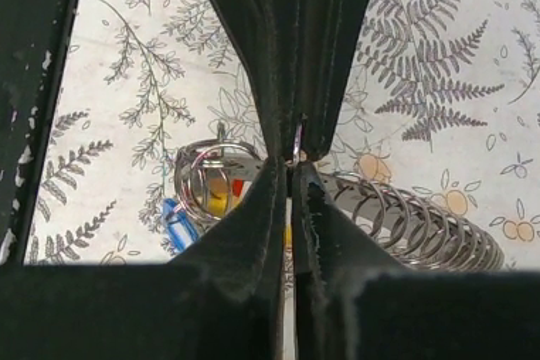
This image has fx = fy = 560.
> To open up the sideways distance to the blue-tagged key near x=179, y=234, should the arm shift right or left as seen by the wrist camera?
right
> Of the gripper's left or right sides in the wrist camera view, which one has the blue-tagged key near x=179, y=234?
left
